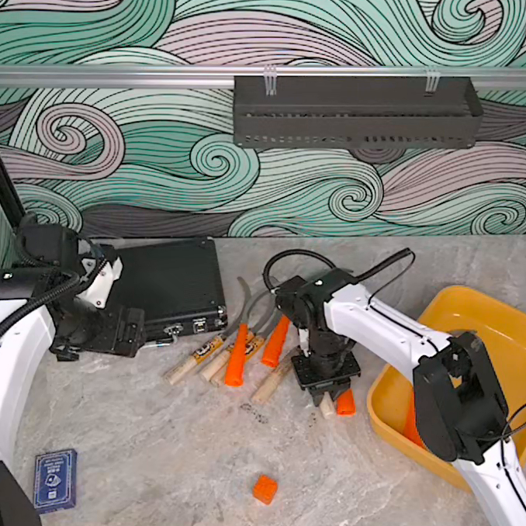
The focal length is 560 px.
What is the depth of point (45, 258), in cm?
65.0
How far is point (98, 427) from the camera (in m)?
0.95
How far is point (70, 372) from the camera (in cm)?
102.3
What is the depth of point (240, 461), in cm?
91.7
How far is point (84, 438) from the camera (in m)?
0.94
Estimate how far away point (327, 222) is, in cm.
124.3
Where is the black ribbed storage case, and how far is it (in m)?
(160, 282), 1.232 m
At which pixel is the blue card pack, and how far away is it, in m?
(54, 471), 0.882 m
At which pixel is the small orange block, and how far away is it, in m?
(264, 488), 0.859 m
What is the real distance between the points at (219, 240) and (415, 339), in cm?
67.9
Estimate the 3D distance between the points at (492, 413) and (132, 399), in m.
0.61
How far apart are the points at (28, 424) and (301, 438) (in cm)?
46.2
